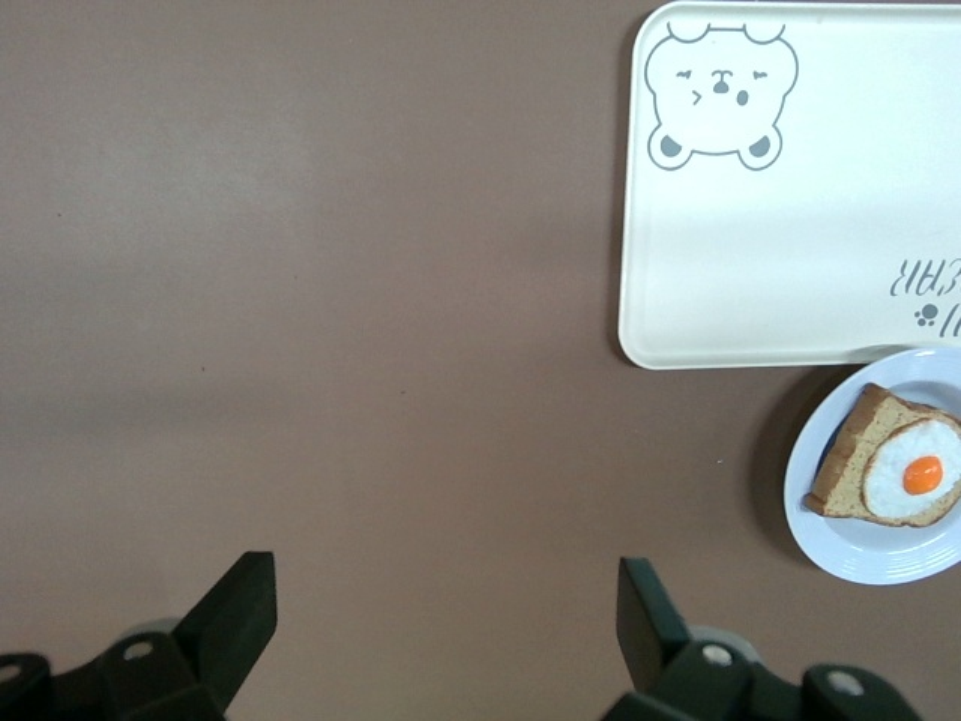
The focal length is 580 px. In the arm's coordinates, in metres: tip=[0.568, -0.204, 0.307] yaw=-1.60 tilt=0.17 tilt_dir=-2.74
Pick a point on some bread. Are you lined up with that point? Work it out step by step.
Bread: at (882, 416)
Where the gripper would land: (444, 353)
Gap right in the image ~ 0.344 m
Gap up in the image ~ -0.053 m
Image right, in the arm's axes = (cos(yaw), sin(yaw)) = (cos(-1.60), sin(-1.60)) = (-0.029, -1.000)
Image up, in the arm's axes = (-sin(yaw), cos(yaw)) = (1.000, -0.029)
Move = gap right * image right + gap up * image up = 0.344 * (-0.029, -1.000) + (-0.053) * (1.000, -0.029) = (-0.063, -0.342) m
Goal = tip + move = (0.568, -0.204) + (-0.063, -0.342) = (0.505, -0.546) m
Length of the move = sqrt((-0.063)**2 + (-0.342)**2) = 0.348 m
Lined up (within 0.02 m)? 0.348 >= 0.02, so no
